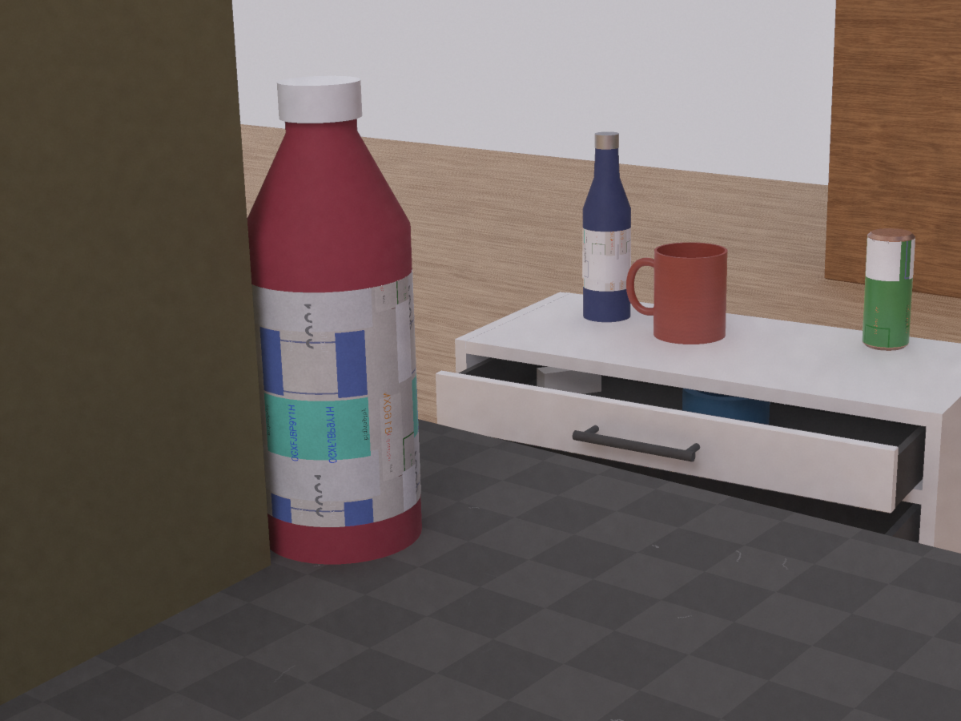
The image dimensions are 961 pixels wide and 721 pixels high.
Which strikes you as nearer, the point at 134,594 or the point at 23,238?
the point at 23,238

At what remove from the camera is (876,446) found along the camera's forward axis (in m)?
1.532

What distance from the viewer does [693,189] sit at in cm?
513.3

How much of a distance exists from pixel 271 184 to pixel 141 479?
11.6cm

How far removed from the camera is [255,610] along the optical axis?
1.772 feet

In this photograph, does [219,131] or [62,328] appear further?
[219,131]

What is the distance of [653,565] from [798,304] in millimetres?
3216

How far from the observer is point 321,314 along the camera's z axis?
1.798ft

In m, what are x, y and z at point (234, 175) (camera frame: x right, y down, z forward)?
(-0.084, -0.064, 0.531)

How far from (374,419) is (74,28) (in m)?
0.177

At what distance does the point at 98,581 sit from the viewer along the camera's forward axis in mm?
507

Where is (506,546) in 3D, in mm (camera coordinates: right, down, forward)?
(10, 71, 588)

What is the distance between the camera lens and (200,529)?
54.3 cm

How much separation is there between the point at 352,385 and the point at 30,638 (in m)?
0.142

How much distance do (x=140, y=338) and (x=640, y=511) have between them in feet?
0.716

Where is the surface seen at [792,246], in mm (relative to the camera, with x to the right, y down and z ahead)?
(865, -316, 4292)

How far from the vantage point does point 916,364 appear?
173.2 centimetres

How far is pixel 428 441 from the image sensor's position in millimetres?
703

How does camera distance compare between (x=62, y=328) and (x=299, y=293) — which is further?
(x=299, y=293)

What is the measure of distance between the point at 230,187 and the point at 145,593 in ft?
0.462

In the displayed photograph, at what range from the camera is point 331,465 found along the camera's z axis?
56.5 centimetres
